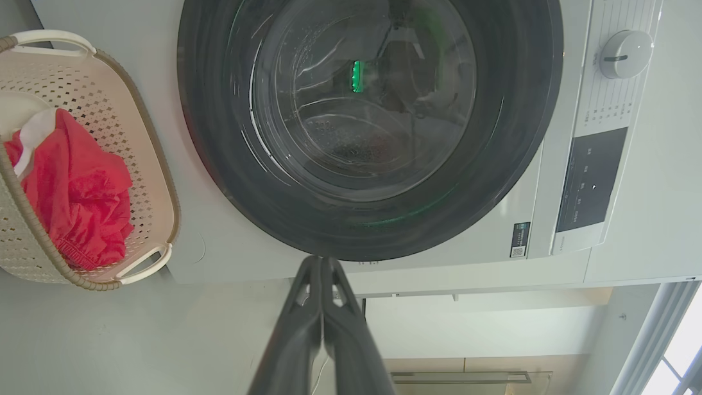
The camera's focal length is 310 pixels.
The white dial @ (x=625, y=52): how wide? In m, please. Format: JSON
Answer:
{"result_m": 0.054}
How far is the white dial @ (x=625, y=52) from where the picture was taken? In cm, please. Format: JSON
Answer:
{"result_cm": 31.8}
